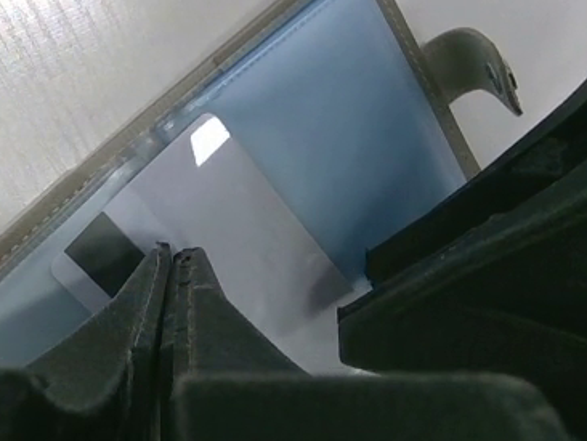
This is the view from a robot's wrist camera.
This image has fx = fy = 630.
the white credit card distance from viewpoint: 15.8cm
fingertip-to-white credit card lateral offset: 0.6cm right
